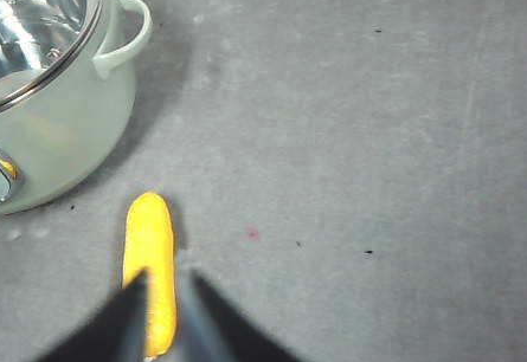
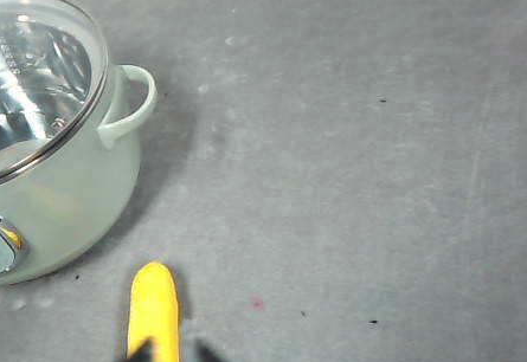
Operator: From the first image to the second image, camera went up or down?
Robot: up
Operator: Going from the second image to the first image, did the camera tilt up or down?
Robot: down
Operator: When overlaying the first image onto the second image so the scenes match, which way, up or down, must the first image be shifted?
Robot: down
